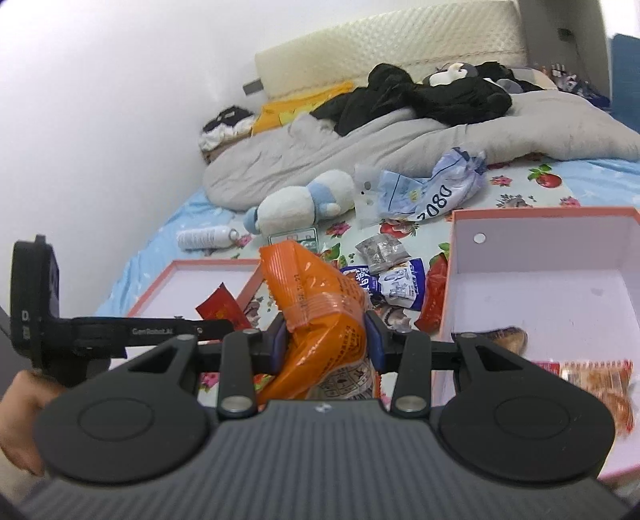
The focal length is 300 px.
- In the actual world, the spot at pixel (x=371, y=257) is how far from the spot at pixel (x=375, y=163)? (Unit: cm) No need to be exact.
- My estimate is 29 centimeters.
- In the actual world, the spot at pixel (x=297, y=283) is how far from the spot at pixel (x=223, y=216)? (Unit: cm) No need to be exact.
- My estimate is 84 centimeters.
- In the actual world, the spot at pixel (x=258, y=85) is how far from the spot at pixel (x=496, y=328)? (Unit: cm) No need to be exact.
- My estimate is 219 centimeters.
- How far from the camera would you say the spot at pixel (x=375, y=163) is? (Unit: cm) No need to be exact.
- About 67 centimeters.
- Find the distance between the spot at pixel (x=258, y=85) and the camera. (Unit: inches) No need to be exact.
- I'd say 76 inches.
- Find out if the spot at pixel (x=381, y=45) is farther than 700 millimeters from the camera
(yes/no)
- Yes.
